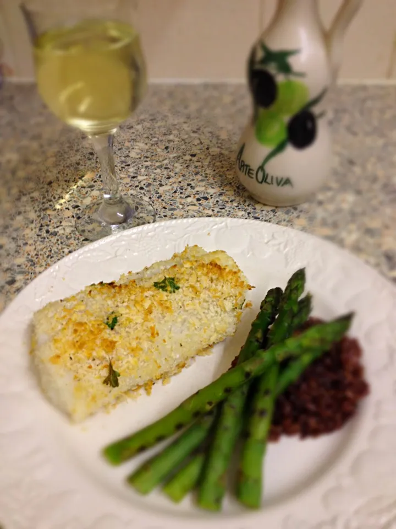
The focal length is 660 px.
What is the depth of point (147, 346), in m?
0.394
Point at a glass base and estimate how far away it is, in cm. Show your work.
Position in the image: (105, 228)
Edges: (76, 228), (154, 209)
Size in pixels = √((154 − 76)² + (228 − 209)²) = 80 px
True size ≈ 6.2 cm
Depth = focal length × true size / size in pixels = 660 × 6.2 / 80 = 51.1 cm
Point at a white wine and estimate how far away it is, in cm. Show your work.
Position in the image: (91, 74)
Edges: (49, 31), (130, 113)
Size in pixels = √((130 − 49)² + (113 − 31)²) = 115 px
True size ≈ 6.9 cm
Depth = focal length × true size / size in pixels = 660 × 6.9 / 115 = 39.6 cm
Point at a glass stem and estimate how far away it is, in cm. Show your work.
Position in the image: (109, 183)
Edges: (102, 134), (117, 223)
Size in pixels = √((117 − 102)² + (223 − 134)²) = 90 px
True size ≈ 7.0 cm
Depth = focal length × true size / size in pixels = 660 × 7.0 / 90 = 51.3 cm
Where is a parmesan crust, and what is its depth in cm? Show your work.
Position in the image: (135, 330)
Edges: (38, 376), (242, 274)
Size in pixels = √((242 − 38)² + (376 − 274)²) = 228 px
True size ≈ 13.9 cm
Depth = focal length × true size / size in pixels = 660 × 13.9 / 228 = 40.2 cm
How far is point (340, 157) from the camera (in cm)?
40.1
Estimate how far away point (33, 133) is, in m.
0.567
